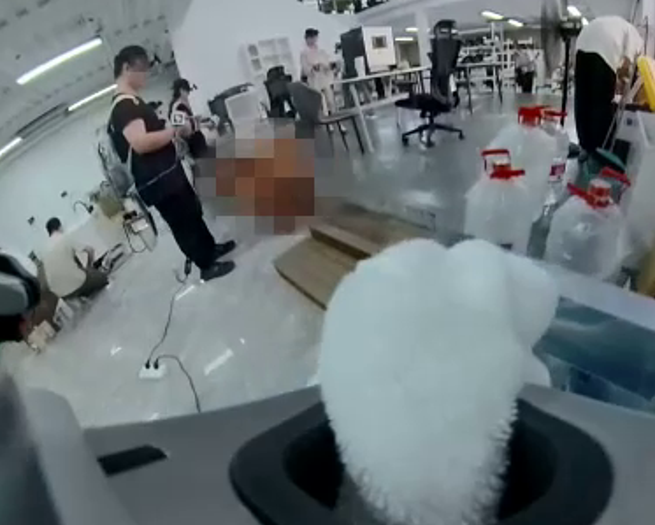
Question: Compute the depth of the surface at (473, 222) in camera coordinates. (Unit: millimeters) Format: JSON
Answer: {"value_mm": 867}

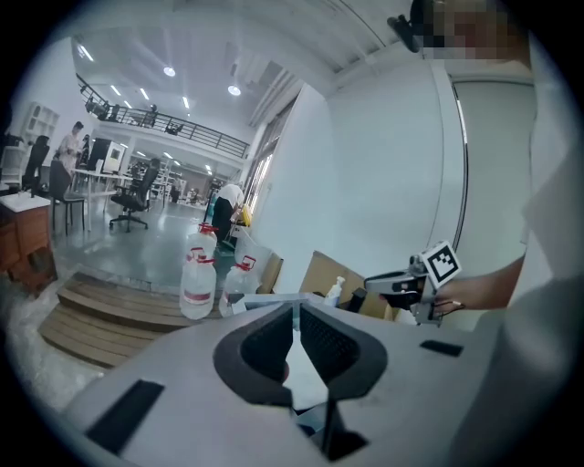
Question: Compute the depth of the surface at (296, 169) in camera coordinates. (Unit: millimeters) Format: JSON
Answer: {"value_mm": 1473}

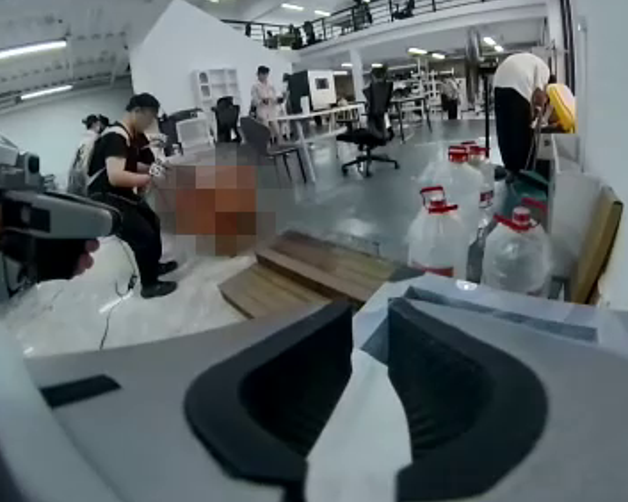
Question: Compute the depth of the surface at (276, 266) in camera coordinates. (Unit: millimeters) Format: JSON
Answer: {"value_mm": 1903}

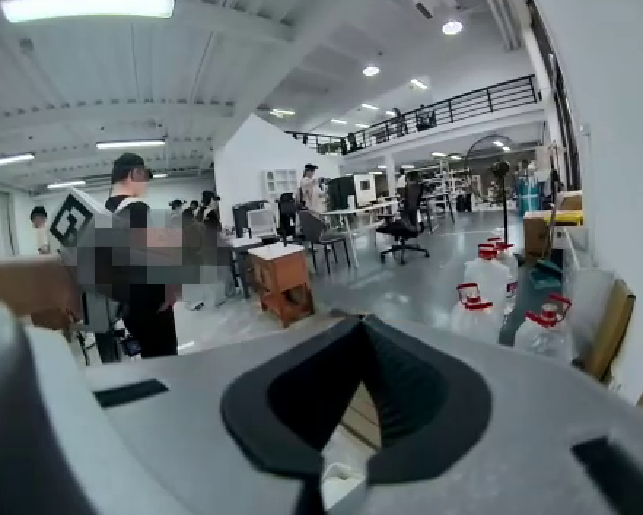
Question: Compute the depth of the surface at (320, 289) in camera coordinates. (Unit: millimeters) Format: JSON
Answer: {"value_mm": 2578}

